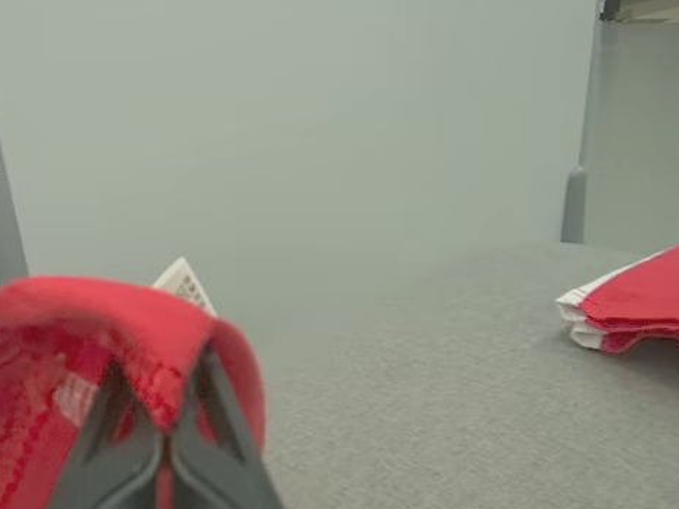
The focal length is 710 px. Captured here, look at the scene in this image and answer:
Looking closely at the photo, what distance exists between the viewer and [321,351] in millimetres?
505

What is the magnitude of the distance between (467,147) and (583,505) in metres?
0.812

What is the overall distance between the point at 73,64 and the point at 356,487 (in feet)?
1.619

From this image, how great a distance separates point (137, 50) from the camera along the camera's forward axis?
2.297ft

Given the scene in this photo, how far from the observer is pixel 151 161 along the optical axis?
0.741 m

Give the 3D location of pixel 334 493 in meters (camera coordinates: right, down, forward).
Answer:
(-0.002, 0.118, 0.354)

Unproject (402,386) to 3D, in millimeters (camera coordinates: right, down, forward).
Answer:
(37, 81, 453)

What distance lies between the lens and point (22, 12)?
0.607m

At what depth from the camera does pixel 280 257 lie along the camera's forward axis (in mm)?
907

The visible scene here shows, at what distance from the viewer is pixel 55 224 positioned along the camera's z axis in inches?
26.53

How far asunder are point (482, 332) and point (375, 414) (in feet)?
0.420

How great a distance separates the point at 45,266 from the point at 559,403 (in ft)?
1.576

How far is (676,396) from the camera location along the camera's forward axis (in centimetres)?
44.5

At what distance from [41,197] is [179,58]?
0.207 m

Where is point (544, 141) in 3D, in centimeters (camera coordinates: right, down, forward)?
(30.8, -17.4, 125.4)

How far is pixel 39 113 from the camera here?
639 mm

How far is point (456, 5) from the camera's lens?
102.5 centimetres
